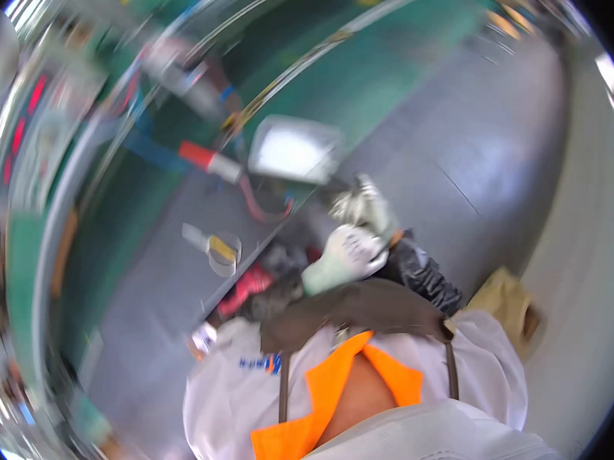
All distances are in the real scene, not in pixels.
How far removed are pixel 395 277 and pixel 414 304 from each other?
5.88 inches

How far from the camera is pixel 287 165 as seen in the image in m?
0.628

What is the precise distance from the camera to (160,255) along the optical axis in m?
0.662

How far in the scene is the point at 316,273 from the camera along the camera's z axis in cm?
37.2

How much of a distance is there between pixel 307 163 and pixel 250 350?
494 mm

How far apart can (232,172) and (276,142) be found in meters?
0.150

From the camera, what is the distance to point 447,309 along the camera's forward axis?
335mm

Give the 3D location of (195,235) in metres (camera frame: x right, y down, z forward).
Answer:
(-0.339, 0.016, 0.665)

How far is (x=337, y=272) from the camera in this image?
13.89 inches

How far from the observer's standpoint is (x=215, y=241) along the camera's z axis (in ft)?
2.163

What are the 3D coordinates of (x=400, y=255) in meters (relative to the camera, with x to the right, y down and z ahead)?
(0.160, 0.043, 0.382)

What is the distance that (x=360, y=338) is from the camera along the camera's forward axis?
21.1 centimetres

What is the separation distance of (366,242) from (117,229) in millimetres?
862

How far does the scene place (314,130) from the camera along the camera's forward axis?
1.991 ft

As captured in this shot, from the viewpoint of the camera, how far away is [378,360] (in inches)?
7.55

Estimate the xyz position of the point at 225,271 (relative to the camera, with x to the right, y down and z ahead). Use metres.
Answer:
(-0.239, 0.123, 0.663)
